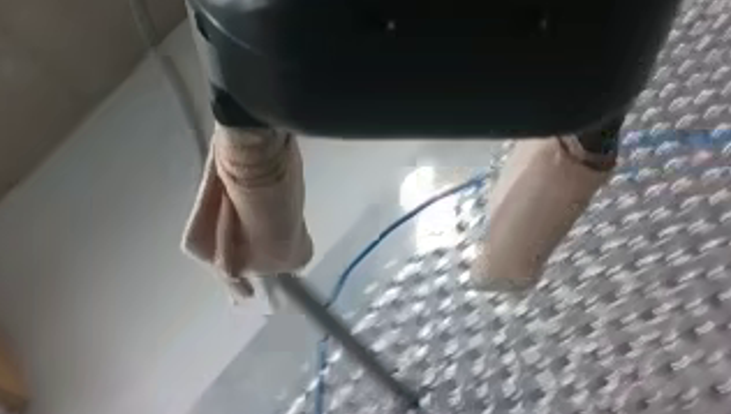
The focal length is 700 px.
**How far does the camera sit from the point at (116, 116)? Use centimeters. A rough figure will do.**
~228 cm

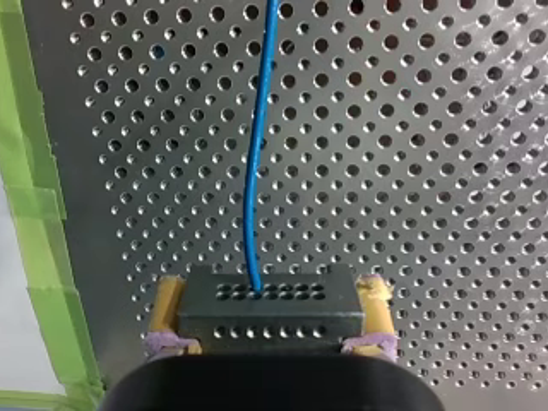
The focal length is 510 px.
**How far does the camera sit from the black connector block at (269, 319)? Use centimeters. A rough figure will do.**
~11 cm

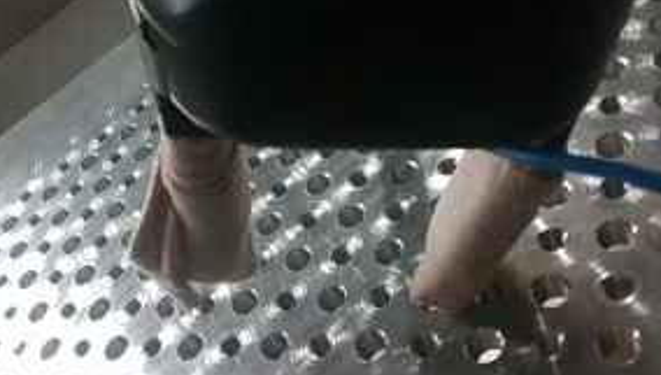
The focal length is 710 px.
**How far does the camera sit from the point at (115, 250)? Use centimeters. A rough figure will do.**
~24 cm

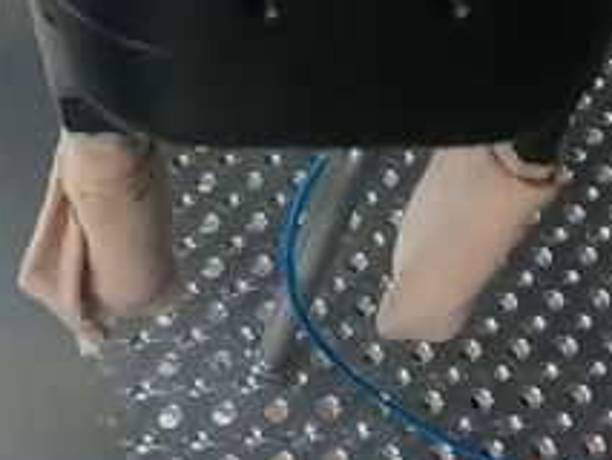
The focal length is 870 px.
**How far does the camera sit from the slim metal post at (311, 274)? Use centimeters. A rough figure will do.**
~25 cm

